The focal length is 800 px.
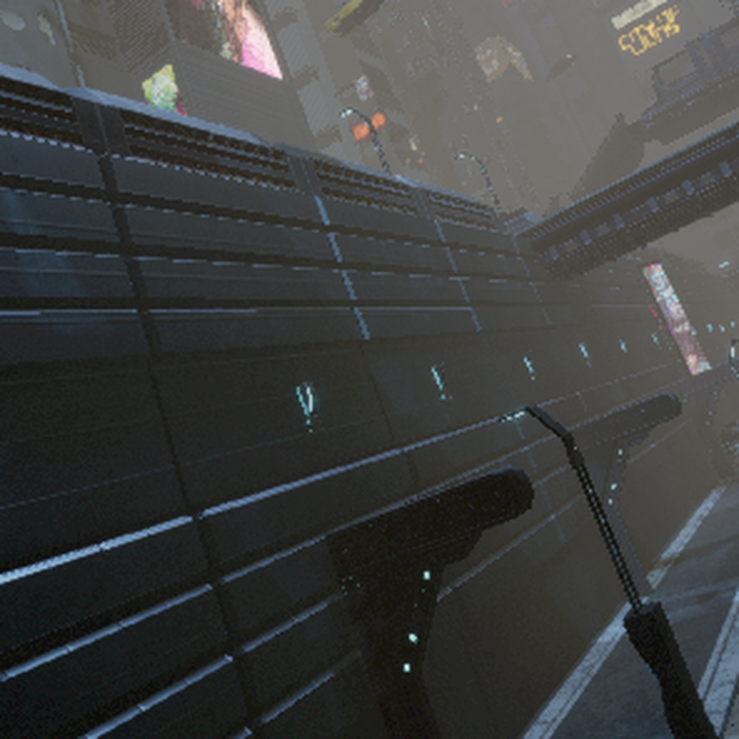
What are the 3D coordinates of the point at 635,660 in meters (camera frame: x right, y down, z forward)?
(5.92, 6.19, 18.73)

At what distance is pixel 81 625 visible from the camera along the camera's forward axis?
10302 mm

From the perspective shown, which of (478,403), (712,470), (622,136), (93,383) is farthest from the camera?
(622,136)

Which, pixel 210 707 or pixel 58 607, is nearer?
pixel 58 607

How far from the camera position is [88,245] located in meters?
12.2

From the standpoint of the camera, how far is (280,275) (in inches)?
625

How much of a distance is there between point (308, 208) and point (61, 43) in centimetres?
2049

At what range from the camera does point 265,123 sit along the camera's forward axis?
3926 cm

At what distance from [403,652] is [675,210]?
19.4 metres

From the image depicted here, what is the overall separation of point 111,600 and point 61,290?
414 centimetres

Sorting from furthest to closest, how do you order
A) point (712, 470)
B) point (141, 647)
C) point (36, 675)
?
point (712, 470) → point (141, 647) → point (36, 675)

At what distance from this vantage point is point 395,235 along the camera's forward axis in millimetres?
20719

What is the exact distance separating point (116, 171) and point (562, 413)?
16.7 metres

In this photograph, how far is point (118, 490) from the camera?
1150cm

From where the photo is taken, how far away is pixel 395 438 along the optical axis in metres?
17.5

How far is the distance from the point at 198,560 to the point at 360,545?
2.98 m

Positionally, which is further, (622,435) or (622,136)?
(622,136)

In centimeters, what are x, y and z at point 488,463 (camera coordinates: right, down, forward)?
(297, 213, 2021)

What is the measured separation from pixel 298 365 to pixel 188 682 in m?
6.07

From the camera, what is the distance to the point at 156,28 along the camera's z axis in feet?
116

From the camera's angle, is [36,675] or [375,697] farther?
[375,697]

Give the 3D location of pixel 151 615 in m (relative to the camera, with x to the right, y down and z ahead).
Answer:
(-2.71, 2.96, 11.04)

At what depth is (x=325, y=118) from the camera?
212 ft
